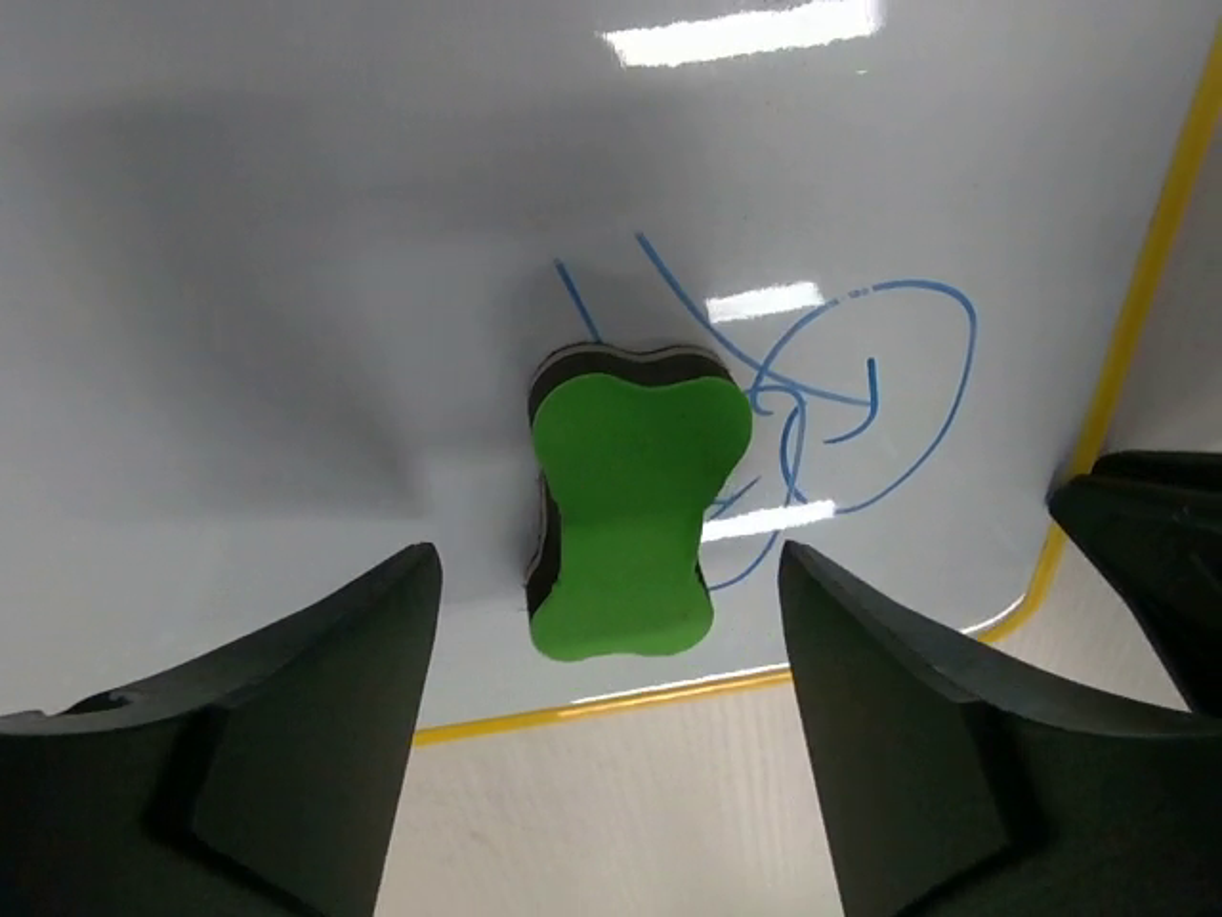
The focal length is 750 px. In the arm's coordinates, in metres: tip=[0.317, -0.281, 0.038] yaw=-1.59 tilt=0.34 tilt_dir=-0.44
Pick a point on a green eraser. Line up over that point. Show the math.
Green eraser: pixel (642, 434)
Going straight down, the gripper lands at: (604, 544)
Gap right in the image: about 0.008 m
Gap up in the image: about 0.024 m
Image right, in the arm's axes = (cos(yaw), sin(yaw)) = (cos(-1.59), sin(-1.59)) = (-0.019, -1.000)
Image up, in the arm's axes = (-sin(yaw), cos(yaw)) = (1.000, -0.019)
Move = gap right * image right + gap up * image up = 0.008 * (-0.019, -1.000) + 0.024 * (1.000, -0.019) = (0.024, -0.008) m
New position = tip + move = (0.317, -0.281) + (0.024, -0.008) = (0.341, -0.289) m
Length of the move = sqrt(0.024^2 + (-0.008)^2) = 0.025 m
Lined up already (within 0.02 m)? 0.025 >= 0.02, so no
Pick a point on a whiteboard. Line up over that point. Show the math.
Whiteboard: pixel (308, 234)
Going straight down, the gripper lands at: (604, 544)
Gap right in the image: about -0.049 m
Gap up in the image: about 0.059 m
Image right, in the arm's axes = (cos(yaw), sin(yaw)) = (cos(-1.59), sin(-1.59)) = (-0.019, -1.000)
Image up, in the arm's axes = (-sin(yaw), cos(yaw)) = (1.000, -0.019)
Move = gap right * image right + gap up * image up = -0.049 * (-0.019, -1.000) + 0.059 * (1.000, -0.019) = (0.060, 0.048) m
New position = tip + move = (0.317, -0.281) + (0.060, 0.048) = (0.377, -0.233) m
Length of the move = sqrt(0.060^2 + 0.048^2) = 0.077 m
Lined up already (within 0.02 m)? 0.077 >= 0.02, so no
